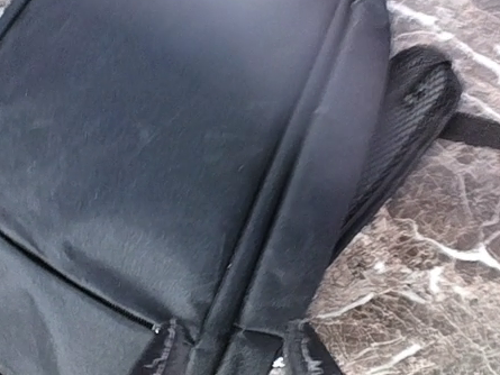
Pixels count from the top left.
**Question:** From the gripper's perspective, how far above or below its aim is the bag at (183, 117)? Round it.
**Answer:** up: 1 centimeter

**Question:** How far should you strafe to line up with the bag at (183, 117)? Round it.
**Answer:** left: 3 centimeters

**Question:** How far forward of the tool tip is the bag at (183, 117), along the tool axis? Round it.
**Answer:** 14 centimeters

